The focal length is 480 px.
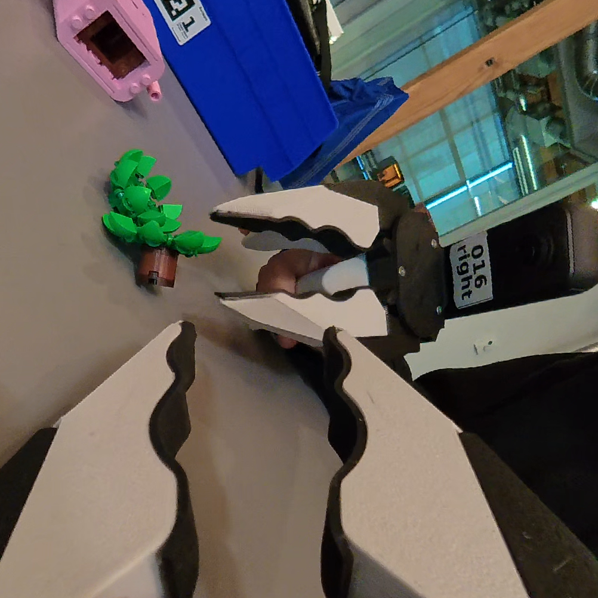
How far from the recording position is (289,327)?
0.724ft

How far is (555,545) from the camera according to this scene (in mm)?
69

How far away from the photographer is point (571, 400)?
0.404 metres

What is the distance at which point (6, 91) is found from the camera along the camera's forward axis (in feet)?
0.614

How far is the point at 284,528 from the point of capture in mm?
228

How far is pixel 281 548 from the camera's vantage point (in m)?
0.216

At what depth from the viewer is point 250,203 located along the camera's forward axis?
212 millimetres

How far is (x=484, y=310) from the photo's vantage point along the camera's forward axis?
281 mm
